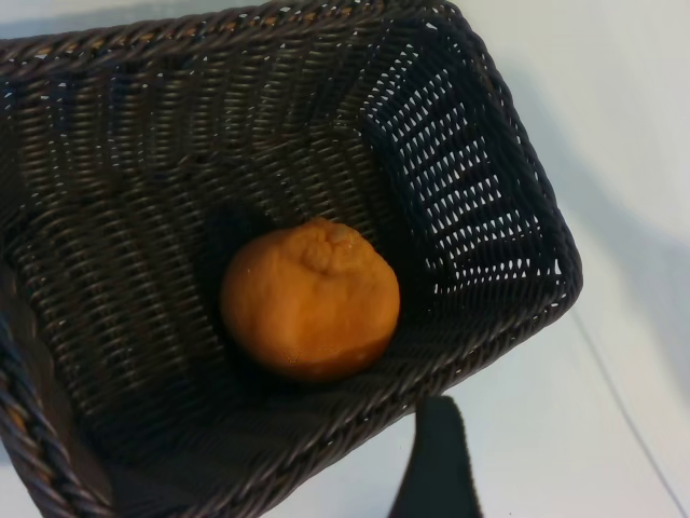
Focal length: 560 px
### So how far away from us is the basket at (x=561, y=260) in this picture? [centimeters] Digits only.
20

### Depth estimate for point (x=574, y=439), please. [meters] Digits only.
0.27

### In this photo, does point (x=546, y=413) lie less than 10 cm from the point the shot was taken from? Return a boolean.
False

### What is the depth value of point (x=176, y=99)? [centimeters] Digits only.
16

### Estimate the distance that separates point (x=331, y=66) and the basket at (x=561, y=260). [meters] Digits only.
0.10

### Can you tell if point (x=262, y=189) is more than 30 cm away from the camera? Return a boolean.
False

